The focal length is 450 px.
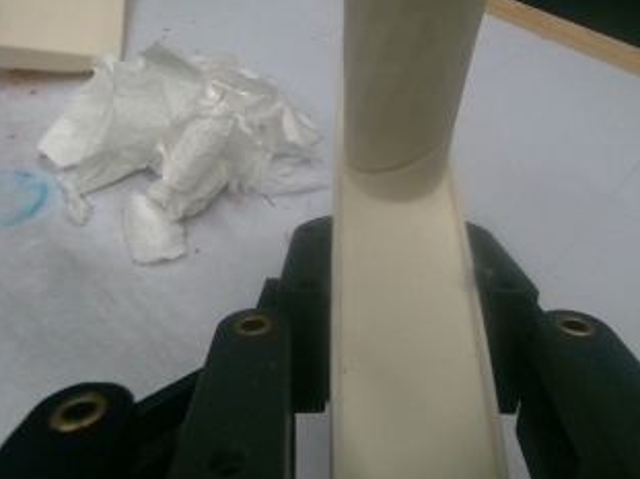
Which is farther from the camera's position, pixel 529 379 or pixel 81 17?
pixel 81 17

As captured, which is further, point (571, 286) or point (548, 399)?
point (571, 286)

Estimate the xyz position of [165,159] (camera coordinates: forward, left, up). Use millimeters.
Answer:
(213, 71, 37)

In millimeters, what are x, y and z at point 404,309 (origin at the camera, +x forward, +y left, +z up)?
(80, -15, -13)

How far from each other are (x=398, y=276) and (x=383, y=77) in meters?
0.037

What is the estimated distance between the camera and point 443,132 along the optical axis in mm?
92

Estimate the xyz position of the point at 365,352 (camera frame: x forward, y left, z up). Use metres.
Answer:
(0.075, -0.008, -0.019)

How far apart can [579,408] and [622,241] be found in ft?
0.668

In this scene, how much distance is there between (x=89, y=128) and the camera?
24.3cm

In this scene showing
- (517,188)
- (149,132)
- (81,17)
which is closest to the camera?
(149,132)

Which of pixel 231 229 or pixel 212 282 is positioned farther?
pixel 231 229

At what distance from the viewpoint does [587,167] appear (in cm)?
25.3

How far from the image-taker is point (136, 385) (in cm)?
17.0

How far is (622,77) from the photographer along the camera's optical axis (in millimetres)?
320

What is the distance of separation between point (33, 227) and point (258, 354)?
0.659ft

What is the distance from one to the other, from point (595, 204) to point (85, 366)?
0.256 metres

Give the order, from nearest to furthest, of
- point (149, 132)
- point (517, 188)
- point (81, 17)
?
point (149, 132), point (517, 188), point (81, 17)

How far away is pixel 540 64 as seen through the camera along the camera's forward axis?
1.081ft

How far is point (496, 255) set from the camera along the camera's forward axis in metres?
0.088

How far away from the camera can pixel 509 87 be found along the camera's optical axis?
0.308m

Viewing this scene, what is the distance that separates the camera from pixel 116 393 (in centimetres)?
6.3

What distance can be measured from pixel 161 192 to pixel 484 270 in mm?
179

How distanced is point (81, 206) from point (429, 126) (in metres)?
0.198
